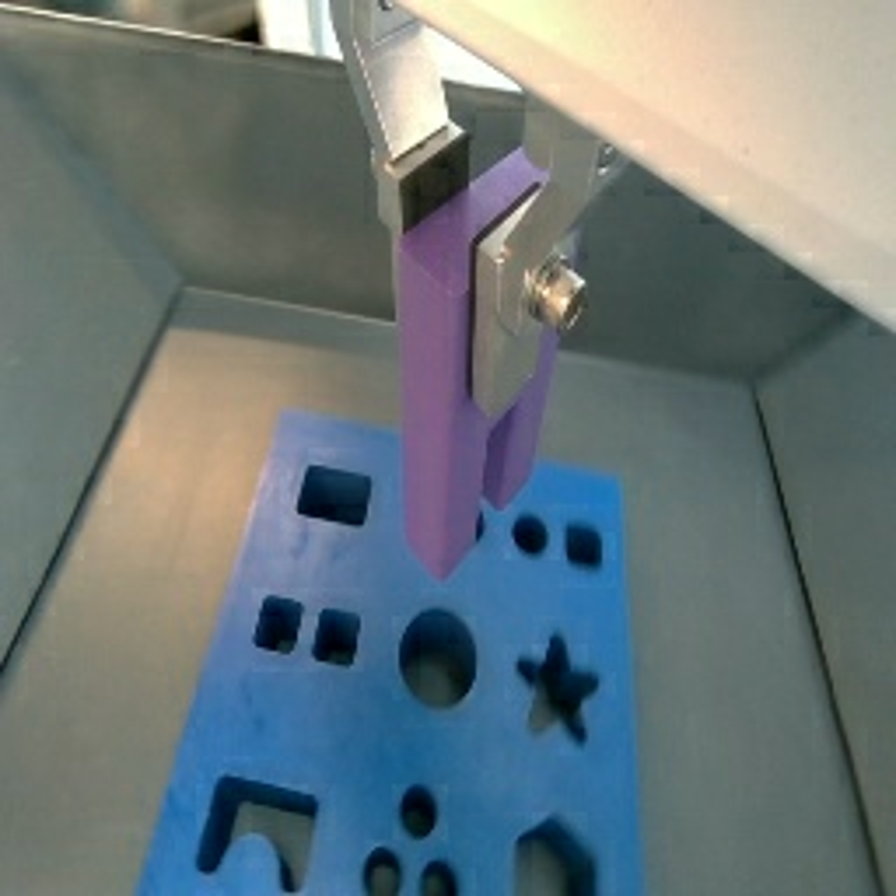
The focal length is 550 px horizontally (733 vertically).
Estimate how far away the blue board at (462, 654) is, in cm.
29.9
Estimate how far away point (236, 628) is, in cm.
29.5
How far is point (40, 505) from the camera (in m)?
0.353
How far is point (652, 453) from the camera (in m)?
0.434
